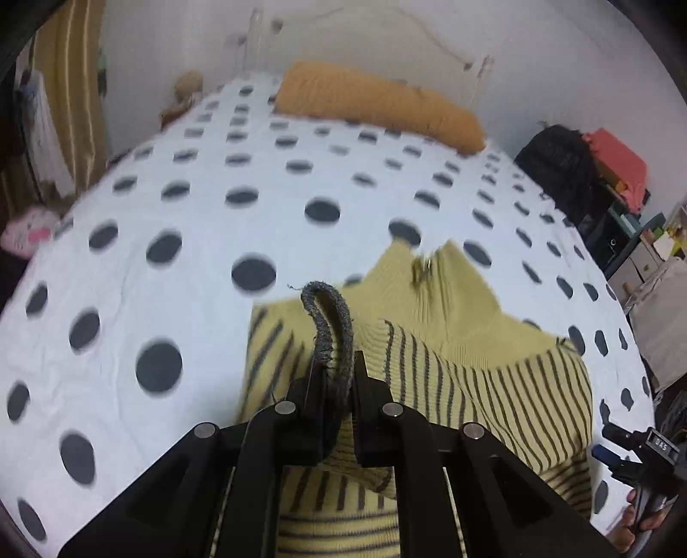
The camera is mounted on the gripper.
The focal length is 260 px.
the point at (451, 265) distance from lens (inches) = 13
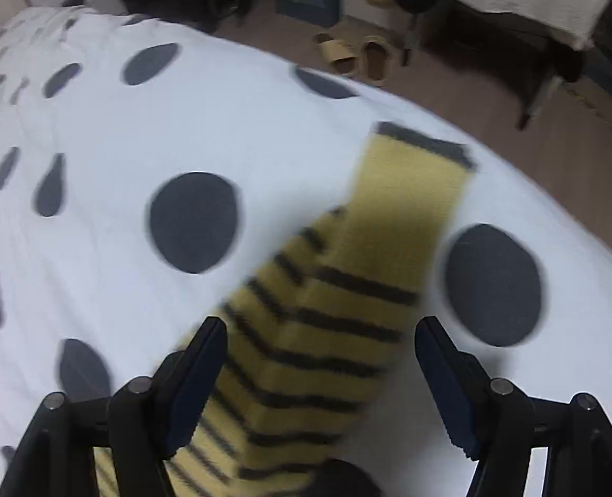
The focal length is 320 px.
the point at (290, 399) distance from lens (inches) = 5
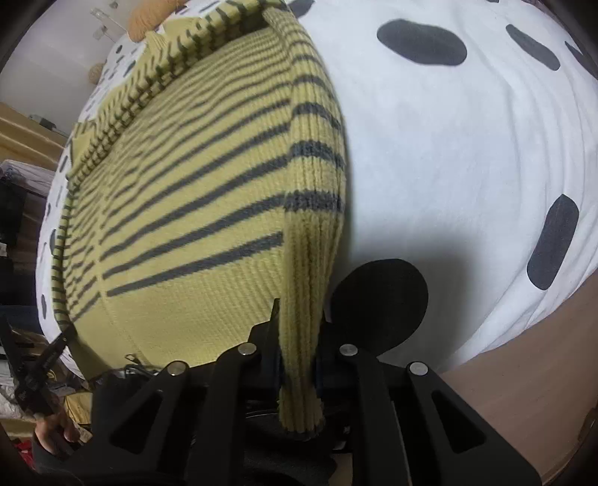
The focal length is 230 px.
the point at (125, 325) distance from lens (inches) = 6
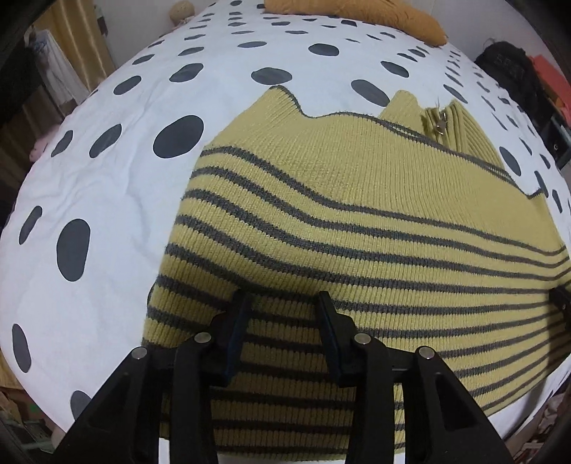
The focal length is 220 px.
the point at (137, 116) distance from lens (inches) = 9
